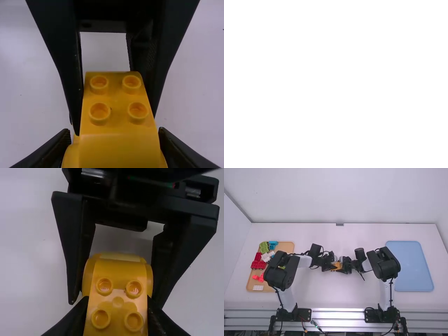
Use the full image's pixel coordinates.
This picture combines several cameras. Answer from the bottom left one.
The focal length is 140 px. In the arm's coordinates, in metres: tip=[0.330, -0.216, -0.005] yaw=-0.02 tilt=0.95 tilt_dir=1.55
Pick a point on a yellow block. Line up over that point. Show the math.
Yellow block: pixel (118, 283)
Spot straight below the gripper: (115, 302)
Error right in the picture ≈ 0.002 m
Error up in the picture ≈ 0.008 m
Picture right, in the arm's axes = (cos(yaw), sin(yaw)) = (cos(-0.02), sin(-0.02)) = (1.000, -0.020)
Picture up, in the arm's axes = (-sin(yaw), cos(yaw)) = (0.020, 1.000)
Move = error right * picture right + error up * picture up = 0.002 * (1.000, -0.020) + 0.008 * (0.020, 1.000) = (0.002, 0.008) m
New position = tip + move = (0.330, -0.216) + (0.002, 0.008) = (0.332, -0.208) m
Distance to move = sqrt(0.002^2 + 0.008^2) = 0.008 m
Lined up to begin with (within 0.02 m)? 0.008 < 0.02, so yes
